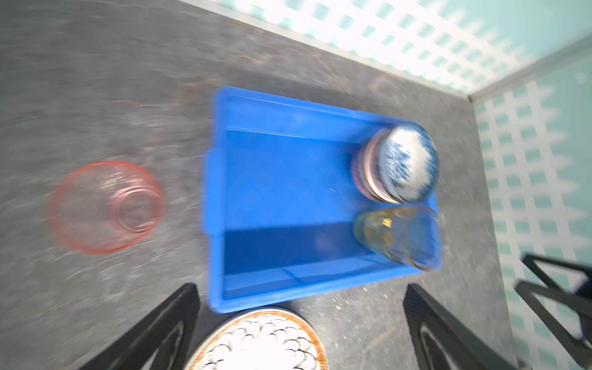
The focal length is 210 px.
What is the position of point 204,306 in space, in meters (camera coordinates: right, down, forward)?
(-0.135, 0.170, 0.292)

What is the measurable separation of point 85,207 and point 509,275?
0.961 meters

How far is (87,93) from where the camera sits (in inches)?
11.13

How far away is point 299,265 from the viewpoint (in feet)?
1.142

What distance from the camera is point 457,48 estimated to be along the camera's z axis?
1.693 ft

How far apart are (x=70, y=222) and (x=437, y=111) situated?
77.7 cm

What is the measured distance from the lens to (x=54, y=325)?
0.773 feet

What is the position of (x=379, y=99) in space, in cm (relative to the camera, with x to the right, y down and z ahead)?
(19.1, -17.7, 49.7)

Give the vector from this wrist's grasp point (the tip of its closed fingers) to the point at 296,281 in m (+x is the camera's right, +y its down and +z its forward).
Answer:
(-0.004, 0.075, 0.177)

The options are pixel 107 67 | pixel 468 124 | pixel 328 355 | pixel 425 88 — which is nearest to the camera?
pixel 107 67

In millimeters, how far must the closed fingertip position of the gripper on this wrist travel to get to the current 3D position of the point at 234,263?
247

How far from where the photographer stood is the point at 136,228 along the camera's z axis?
10.95 inches

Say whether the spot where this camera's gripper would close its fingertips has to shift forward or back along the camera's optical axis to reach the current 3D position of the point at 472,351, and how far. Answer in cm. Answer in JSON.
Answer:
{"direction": "back", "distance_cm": 3.5}

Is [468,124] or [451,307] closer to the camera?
[451,307]

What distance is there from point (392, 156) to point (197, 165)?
323 millimetres

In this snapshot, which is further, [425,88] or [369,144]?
[425,88]

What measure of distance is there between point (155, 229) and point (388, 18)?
1.863ft

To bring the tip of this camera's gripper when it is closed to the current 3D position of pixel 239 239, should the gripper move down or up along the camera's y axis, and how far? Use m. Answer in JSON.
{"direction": "down", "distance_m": 0.036}

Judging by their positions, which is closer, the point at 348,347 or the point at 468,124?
the point at 348,347

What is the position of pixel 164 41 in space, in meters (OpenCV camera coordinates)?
(-0.218, -0.207, 0.332)

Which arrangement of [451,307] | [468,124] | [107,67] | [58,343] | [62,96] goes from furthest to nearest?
[468,124] → [451,307] → [107,67] → [62,96] → [58,343]

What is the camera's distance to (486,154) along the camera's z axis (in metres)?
0.666

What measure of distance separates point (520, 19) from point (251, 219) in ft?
2.231

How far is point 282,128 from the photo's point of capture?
350mm

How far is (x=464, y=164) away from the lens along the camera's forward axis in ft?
1.921

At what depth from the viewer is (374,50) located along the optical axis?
518 mm
